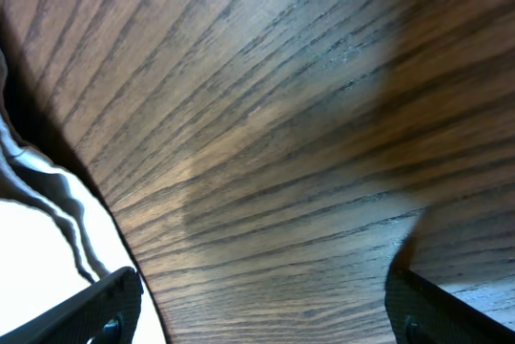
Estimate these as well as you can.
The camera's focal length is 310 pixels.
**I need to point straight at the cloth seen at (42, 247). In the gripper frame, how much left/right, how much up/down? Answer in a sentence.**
It's 106 mm to the left and 24 mm down in the gripper's frame.

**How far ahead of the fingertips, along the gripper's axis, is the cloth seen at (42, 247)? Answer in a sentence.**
Counting only the direction the gripper points, the cloth is ahead of the jaw tips by 46 mm.

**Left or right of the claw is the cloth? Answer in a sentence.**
Relative to my fingers, the cloth is on my left.

